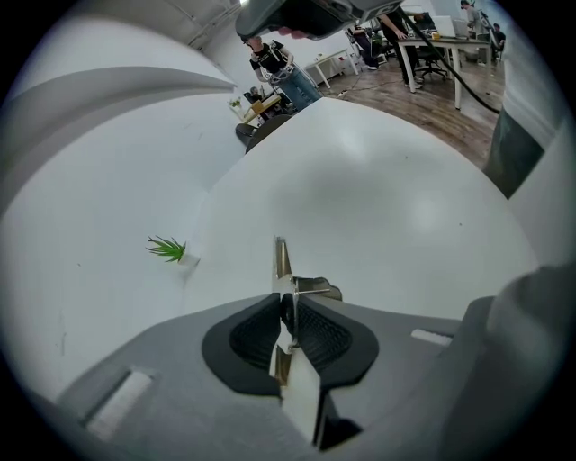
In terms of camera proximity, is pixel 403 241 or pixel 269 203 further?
pixel 269 203

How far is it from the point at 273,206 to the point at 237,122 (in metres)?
1.942

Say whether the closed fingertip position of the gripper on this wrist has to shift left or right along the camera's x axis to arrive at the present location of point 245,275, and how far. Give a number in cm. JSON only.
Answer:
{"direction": "left", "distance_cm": 7.7}

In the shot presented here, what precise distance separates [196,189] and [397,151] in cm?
68.4

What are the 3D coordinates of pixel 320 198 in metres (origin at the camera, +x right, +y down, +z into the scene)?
(0.045, -0.041, 0.183)

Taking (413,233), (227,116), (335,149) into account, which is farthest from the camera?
(227,116)

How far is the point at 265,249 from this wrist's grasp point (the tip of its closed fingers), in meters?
0.105

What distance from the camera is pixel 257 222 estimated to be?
0.790 ft

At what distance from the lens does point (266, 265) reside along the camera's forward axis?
18.8cm

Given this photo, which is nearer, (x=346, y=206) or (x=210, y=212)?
(x=346, y=206)

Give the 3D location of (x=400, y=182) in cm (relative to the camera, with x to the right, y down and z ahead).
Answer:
(12.7, -5.2, 12.4)

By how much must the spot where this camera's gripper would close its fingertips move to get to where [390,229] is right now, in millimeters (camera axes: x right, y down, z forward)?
(92, -53, 6)

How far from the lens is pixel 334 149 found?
0.208 m

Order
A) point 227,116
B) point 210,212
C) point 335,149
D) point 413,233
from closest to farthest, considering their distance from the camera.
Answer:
1. point 413,233
2. point 335,149
3. point 210,212
4. point 227,116

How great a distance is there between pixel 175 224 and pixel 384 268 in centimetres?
55.1

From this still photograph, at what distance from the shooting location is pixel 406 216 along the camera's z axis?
0.359ft

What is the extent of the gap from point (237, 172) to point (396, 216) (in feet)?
1.557

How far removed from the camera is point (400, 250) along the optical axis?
103 millimetres

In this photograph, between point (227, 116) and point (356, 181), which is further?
point (227, 116)

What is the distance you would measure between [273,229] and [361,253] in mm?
132

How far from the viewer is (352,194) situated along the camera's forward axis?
156 millimetres

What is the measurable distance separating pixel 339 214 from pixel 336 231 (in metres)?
0.022

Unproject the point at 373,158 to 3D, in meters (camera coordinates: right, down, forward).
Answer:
(0.117, -0.095, 0.156)

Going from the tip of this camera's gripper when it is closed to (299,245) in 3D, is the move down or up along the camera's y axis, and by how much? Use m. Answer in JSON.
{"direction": "up", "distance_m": 0.032}

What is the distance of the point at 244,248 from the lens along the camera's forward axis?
0.233m

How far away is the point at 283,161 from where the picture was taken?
286 mm

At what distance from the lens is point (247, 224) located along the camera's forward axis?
25.9 centimetres
